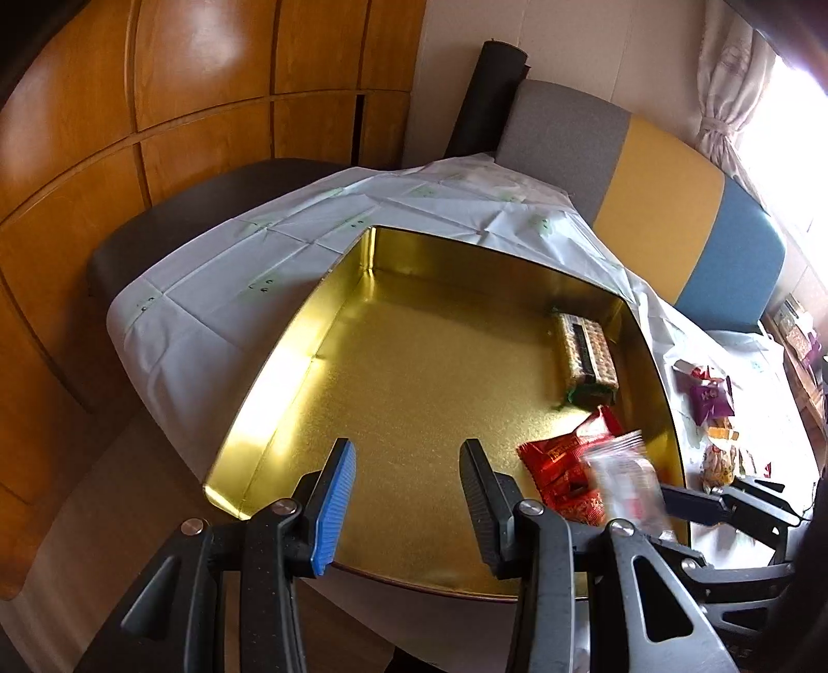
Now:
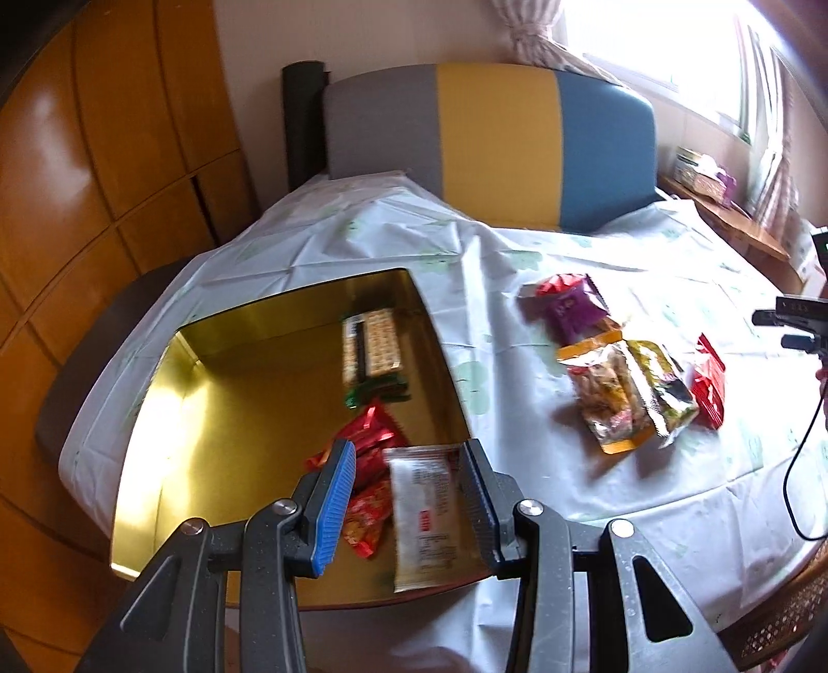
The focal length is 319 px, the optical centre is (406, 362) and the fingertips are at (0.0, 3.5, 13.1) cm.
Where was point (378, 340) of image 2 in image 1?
[596, 350]
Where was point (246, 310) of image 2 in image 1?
[460, 247]
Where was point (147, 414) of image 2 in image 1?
[312, 304]
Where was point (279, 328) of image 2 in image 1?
[480, 284]
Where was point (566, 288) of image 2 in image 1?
[711, 379]
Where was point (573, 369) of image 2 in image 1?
[712, 447]
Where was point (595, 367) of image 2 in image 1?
[723, 452]
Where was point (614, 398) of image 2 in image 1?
[726, 481]
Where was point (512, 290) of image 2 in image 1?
[669, 359]
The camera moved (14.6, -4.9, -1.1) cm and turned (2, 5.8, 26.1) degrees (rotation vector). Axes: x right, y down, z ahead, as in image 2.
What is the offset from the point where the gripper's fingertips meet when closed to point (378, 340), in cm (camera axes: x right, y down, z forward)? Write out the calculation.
Match in image 1: (596, 350)
Lens distortion: too large to triangulate
Depth by eye ~ 27.0 cm
Right of the camera = (x - centre x) * depth / focal length = (378 - 406) * 27.0 / 319 = -2.4 cm
Down from the camera = (y - centre y) * depth / focal length = (340 - 362) * 27.0 / 319 = -1.9 cm
From the fingertips = (right, down, depth) - fingertips = (-2.4, -1.9, 27.0) - (0.0, 3.5, 13.1) = (-2.4, -5.4, 13.9) cm
Between the fingers? no
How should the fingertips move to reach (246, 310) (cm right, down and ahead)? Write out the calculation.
Match in image 1: (460, 247)
Lens distortion: too large to triangulate
Depth by eye ~ 30.0 cm
Right of the camera ~ -16.8 cm
Down from the camera ~ -5.4 cm
From the fingertips = (right, down, depth) - fingertips = (-16.8, -5.4, 30.0) - (0.0, 3.5, 13.1) = (-16.8, -8.9, 16.9) cm
Between the fingers? no
